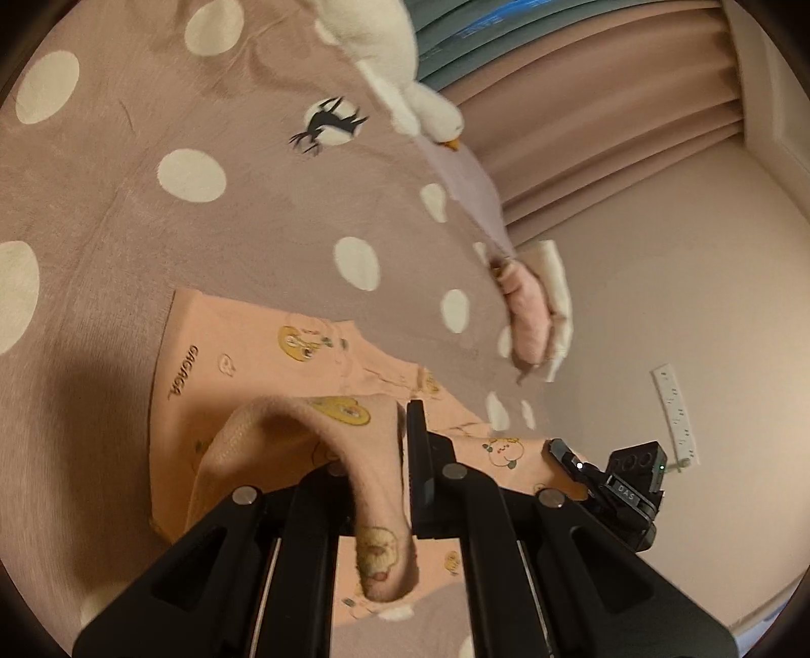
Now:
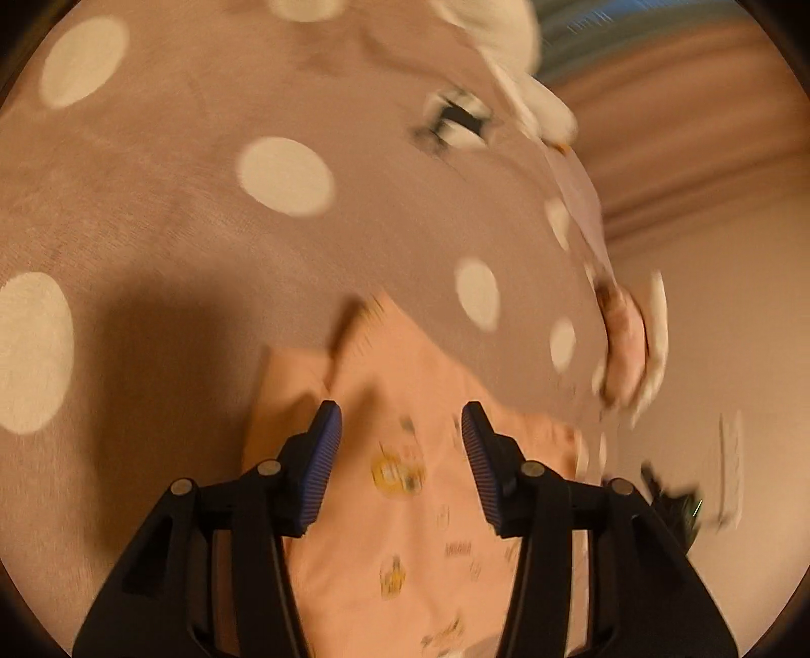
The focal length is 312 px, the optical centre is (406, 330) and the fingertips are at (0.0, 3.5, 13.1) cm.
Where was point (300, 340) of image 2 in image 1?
[199, 285]
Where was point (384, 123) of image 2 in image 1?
[268, 132]
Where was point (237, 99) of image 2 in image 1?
[157, 121]
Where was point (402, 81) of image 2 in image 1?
[284, 97]
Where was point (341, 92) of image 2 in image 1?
[235, 110]
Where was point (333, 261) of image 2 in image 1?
[225, 234]
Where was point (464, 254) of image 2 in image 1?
[341, 232]
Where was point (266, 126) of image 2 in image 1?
[177, 140]
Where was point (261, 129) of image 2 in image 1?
[174, 143]
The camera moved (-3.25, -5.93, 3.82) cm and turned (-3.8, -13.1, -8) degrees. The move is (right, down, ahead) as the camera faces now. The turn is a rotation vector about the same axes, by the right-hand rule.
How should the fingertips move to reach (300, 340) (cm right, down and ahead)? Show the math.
In image 1: (199, 285)
Lens distortion: too large to triangulate
Depth ≈ 15.3 cm
Right of the camera ≈ -5.4 cm
Down from the camera ≈ 0.5 cm
From the fingertips = (right, down, depth) − fingertips = (-5.4, 0.5, 15.3) − (0.0, 3.5, 13.1) = (-5.4, -3.0, 2.2) cm
Is that point where the fingertips would close? no
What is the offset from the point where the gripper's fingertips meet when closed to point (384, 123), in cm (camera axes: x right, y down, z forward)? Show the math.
In image 1: (268, 132)
Lens distortion: too large to triangulate
Depth ≈ 20.4 cm
Right of the camera ≈ -1.7 cm
Down from the camera ≈ -16.2 cm
From the fingertips = (right, down, depth) − fingertips = (-1.7, -16.2, 20.4) − (0.0, 3.5, 13.1) = (-1.7, -19.7, 7.3) cm
Is that point where the fingertips would close? no
